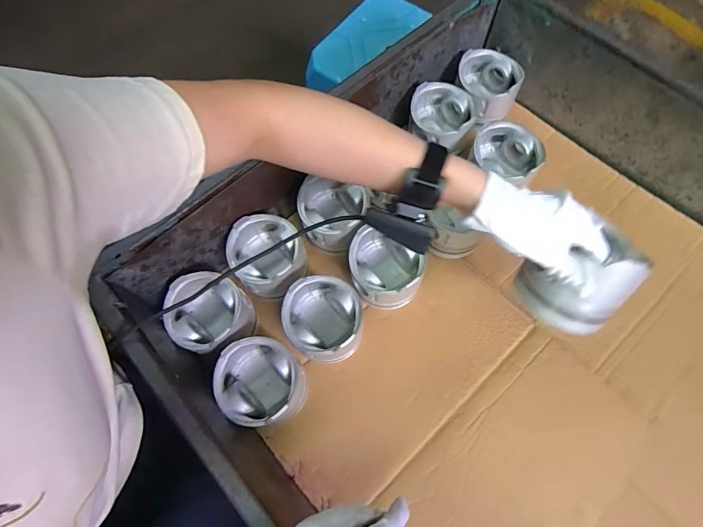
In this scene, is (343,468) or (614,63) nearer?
(343,468)

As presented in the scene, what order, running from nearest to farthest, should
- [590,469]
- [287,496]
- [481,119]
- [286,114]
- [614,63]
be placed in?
[286,114] < [287,496] < [590,469] < [614,63] < [481,119]

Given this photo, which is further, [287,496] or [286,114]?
[287,496]

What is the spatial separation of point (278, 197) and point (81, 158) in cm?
39.8

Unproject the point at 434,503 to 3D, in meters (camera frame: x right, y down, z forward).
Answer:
(0.103, 0.297, 0.495)

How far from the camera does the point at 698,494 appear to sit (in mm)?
492

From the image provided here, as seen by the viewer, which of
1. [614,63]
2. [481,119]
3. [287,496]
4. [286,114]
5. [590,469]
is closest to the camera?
[286,114]

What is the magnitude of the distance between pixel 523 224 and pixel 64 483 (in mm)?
386

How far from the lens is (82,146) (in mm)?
208

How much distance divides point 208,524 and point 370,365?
27.2 centimetres

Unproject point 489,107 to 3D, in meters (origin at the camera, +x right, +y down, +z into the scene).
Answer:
(0.226, -0.257, 0.660)

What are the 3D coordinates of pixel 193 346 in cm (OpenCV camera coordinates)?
(-20.1, 10.6, 51.1)

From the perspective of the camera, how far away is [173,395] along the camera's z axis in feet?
1.31

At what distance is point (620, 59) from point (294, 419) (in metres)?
0.68

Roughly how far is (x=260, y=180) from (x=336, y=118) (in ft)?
0.75

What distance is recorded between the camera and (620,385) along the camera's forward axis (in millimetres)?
534

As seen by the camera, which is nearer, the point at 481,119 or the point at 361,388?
the point at 361,388

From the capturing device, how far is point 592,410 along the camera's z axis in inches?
20.72

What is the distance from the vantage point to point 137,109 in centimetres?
24.2

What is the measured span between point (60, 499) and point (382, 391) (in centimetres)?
38.7

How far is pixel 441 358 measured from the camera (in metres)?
0.57

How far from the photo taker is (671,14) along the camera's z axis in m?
1.48

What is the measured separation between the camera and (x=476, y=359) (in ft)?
1.84
